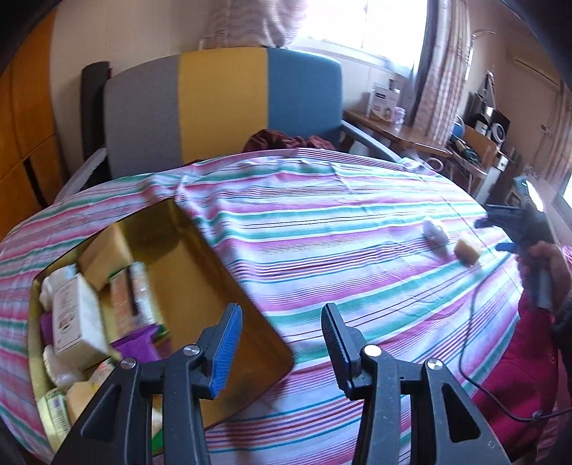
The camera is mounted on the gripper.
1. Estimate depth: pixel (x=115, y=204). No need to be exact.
Close to 0.35 meters.
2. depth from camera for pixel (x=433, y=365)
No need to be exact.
It's 0.06 meters away.
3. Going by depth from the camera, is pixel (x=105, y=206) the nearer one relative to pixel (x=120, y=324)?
nope
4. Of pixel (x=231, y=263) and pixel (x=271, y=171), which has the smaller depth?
Pixel (x=231, y=263) sits closer.
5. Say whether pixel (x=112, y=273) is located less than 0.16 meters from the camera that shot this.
nope
